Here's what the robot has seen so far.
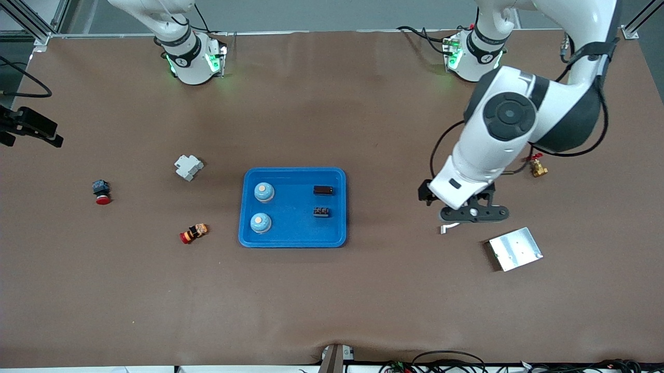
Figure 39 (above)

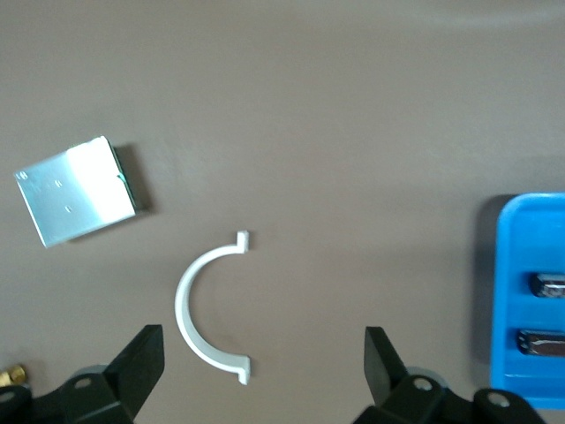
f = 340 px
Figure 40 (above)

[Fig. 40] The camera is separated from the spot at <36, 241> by 18.5 in.
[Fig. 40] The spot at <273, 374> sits 18.3 in from the camera.
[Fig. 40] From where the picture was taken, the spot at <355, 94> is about 16.6 in away.
